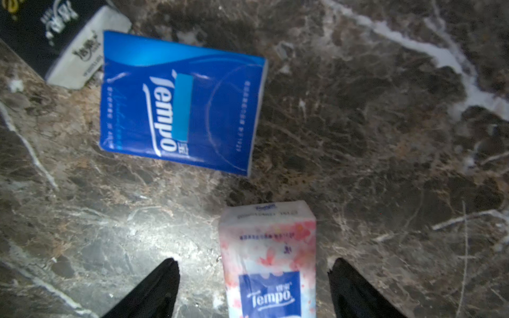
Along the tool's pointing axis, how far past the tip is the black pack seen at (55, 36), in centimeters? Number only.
3.8
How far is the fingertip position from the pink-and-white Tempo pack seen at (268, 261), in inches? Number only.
0.3
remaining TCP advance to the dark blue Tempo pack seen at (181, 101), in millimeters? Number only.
22
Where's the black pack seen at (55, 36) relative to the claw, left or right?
left
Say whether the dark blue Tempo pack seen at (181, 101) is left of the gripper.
yes
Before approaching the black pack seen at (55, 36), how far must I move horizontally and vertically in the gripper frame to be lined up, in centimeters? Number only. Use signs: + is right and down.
(-9.4, -10.1)
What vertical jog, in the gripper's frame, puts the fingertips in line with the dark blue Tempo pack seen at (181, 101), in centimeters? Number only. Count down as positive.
-7.5
